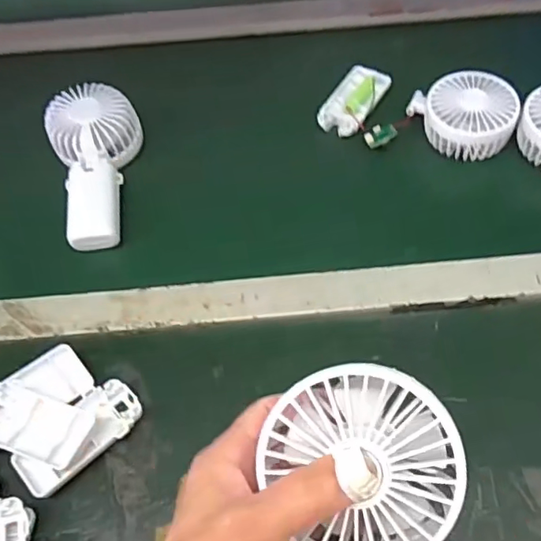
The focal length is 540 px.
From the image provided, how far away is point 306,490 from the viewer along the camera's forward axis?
199mm

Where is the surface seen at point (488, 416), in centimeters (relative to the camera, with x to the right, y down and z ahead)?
(16.9, 11.3, 39.1)

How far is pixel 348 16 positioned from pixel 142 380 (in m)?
0.50

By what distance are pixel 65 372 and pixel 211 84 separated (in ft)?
1.34

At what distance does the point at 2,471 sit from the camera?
1.303ft

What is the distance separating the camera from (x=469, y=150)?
529 millimetres

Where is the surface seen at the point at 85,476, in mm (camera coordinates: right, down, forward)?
(-136, 154, 397)

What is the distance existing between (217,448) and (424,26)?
612 millimetres

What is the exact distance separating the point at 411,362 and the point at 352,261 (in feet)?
0.91

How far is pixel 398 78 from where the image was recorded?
23.90 inches

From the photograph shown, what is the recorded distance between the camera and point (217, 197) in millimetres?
692

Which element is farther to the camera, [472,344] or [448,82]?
[448,82]

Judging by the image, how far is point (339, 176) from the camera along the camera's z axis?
0.69 m

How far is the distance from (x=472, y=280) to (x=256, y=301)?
188 mm

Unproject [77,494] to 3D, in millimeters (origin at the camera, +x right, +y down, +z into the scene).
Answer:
(-140, 165, 391)

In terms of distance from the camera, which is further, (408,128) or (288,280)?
(408,128)

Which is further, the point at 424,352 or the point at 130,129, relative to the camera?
the point at 130,129

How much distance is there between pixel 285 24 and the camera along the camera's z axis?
0.71 meters

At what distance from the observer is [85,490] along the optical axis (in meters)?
0.39

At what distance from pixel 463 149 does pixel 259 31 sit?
326 millimetres

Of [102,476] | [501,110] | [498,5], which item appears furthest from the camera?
[498,5]

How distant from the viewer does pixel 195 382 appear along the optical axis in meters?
0.43

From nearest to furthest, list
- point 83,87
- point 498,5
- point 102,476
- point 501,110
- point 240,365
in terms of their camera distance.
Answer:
point 102,476 < point 240,365 < point 501,110 < point 83,87 < point 498,5
